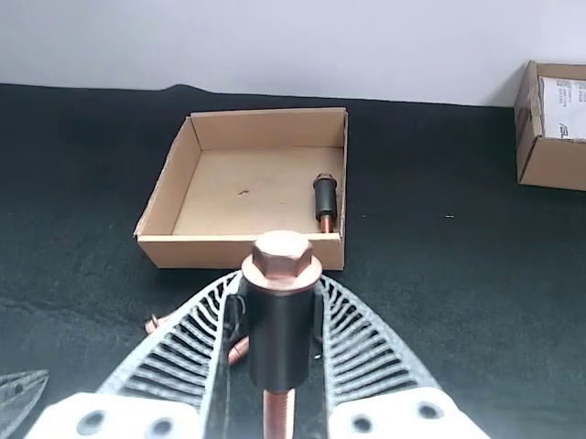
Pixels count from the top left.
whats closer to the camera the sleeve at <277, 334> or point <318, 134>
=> The sleeve at <277, 334>.
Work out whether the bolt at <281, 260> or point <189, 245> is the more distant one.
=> Point <189, 245>.
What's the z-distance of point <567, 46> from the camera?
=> Approximately 36.9 centimetres.
